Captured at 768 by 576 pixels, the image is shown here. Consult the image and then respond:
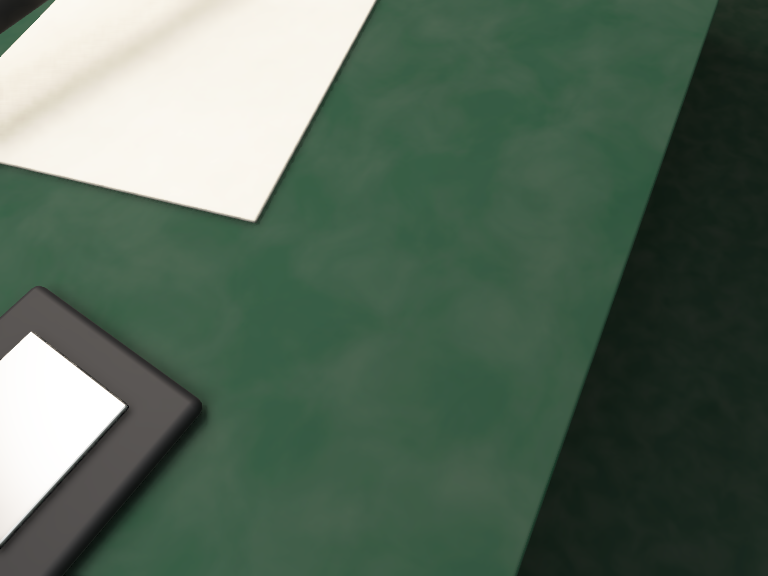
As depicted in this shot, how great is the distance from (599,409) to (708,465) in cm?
18.0

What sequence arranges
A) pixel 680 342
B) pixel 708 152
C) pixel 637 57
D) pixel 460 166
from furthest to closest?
1. pixel 708 152
2. pixel 680 342
3. pixel 637 57
4. pixel 460 166

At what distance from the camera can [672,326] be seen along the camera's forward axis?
107.8 centimetres

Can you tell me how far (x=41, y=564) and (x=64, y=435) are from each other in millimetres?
51

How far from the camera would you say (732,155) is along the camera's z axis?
4.178 ft

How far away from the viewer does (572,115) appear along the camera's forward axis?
35.0cm

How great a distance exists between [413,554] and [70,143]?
0.311 meters

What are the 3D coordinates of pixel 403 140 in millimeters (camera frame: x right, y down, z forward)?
(11, -87, 350)

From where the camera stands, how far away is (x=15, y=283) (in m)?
0.317

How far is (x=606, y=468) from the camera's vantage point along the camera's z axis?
958mm

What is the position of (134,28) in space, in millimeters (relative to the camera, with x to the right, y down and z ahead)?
(-177, -184, 423)

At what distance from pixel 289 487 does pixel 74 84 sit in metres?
0.311

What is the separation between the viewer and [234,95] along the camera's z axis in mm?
378

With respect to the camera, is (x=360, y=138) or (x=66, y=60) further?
(x=66, y=60)

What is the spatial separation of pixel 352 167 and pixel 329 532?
0.196m

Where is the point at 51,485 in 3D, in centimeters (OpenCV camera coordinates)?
(-13.7, 8.1, 24.6)

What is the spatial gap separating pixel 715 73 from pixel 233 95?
4.611ft

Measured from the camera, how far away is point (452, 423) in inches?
10.22

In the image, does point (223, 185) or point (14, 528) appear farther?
point (223, 185)

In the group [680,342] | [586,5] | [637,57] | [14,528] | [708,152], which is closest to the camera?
[14,528]

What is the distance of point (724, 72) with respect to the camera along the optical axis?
1.406 m

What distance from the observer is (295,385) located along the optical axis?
10.81 inches

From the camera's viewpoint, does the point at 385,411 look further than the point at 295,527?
Yes
